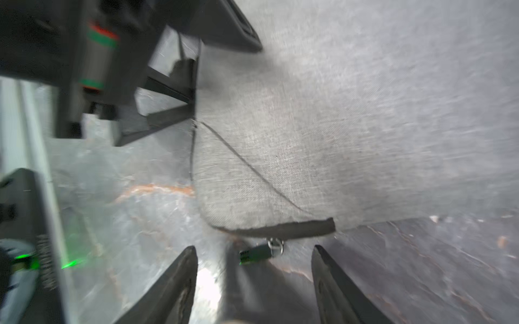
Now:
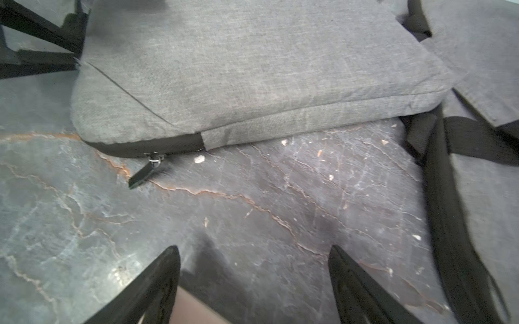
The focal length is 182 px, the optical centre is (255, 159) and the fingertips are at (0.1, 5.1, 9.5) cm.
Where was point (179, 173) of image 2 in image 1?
[293, 250]
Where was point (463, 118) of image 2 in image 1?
out of view
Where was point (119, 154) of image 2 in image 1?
[238, 233]
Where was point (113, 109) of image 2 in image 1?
[236, 189]
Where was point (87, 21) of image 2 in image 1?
[196, 71]
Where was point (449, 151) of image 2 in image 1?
out of view
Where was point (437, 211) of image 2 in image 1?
out of view
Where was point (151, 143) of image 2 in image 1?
[274, 229]
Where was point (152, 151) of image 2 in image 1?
[273, 237]
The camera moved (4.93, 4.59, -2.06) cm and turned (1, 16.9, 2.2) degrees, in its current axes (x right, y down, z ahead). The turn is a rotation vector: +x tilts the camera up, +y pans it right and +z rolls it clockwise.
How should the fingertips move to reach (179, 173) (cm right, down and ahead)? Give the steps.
Same point in image 1: (293, 250)
Lens distortion: small
Corrected for the turn = (293, 250) rotated by (-1, -16.9, -2.2) degrees = (242, 252)
Shift in y = 252 − 173 = 79 px
Pixels from centre = 252 − 159 = 93 px
Depth = (focal length × move down − pixels from centre × move ahead) / shift = (182 × 4.59 − 93 × (-2.06)) / 79 = (835.38 − (-191.58)) / 79 = 1026.96 / 79 = 13.0 cm
Right of the camera = (x − centre x) × depth / focal length = (179 − 255) × 13.0 / 182 = -5.4 cm
Down from the camera = (y − centre y) × depth / focal length = (173 − 159) × 13.0 / 182 = 1.0 cm
Offset = (right, down, depth) − fingertips = (-5.4, 1.0, 13.0) − (0.1, 5.1, 9.5) = (-5.5, -4.1, 3.5) cm
Would closing now pinch that exact spot? no
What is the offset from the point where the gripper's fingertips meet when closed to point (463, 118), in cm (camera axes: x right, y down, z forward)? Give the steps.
Same point in image 1: out of view, so can't triangulate
Depth ≈ 15.6 cm
Right of the camera ≈ 17.9 cm
Down from the camera ≈ -3.3 cm
Offset = (right, down, depth) − fingertips = (17.9, -3.3, 15.6) − (0.1, 5.1, 9.5) = (17.8, -8.4, 6.1) cm
Would closing now pinch that exact spot? no
